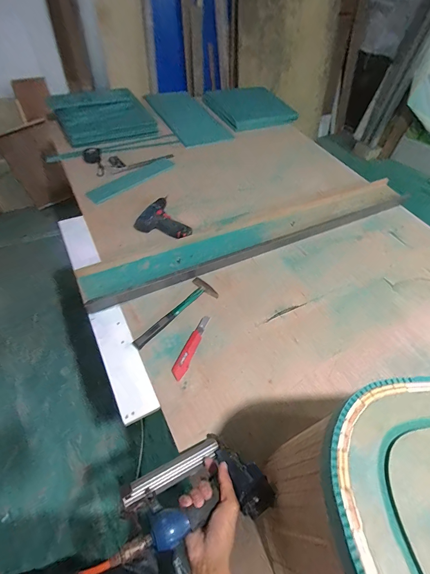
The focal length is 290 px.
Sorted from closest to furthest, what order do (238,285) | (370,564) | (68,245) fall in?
1. (370,564)
2. (238,285)
3. (68,245)

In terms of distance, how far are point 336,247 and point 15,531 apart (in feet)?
5.24

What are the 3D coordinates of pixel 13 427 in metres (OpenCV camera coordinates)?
(-0.923, 0.642, 1.313)

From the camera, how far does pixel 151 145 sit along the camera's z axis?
1363 mm

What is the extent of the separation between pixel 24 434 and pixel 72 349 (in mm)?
429

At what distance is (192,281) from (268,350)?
298 mm

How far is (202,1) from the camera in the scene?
1.78 m

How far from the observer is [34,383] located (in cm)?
143.7

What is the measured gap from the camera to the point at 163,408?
0.66 metres

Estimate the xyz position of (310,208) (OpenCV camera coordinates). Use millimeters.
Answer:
(376, -309, 1130)

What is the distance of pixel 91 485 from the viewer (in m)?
1.20

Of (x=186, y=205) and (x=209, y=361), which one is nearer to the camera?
(x=209, y=361)

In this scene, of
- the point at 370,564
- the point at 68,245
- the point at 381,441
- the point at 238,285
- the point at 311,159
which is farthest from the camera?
the point at 311,159

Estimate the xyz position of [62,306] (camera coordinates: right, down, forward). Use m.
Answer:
(-0.913, 0.114, 1.718)

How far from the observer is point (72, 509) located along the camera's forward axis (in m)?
1.14

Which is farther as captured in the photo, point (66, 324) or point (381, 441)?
point (66, 324)

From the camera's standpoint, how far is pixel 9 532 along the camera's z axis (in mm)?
1082

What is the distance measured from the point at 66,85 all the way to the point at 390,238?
2031 millimetres

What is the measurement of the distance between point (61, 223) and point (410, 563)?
1.12m

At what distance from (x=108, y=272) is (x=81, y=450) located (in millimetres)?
929

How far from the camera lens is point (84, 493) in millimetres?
1182

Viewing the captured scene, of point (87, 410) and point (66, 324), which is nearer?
point (87, 410)

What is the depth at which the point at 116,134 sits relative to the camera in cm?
133.1
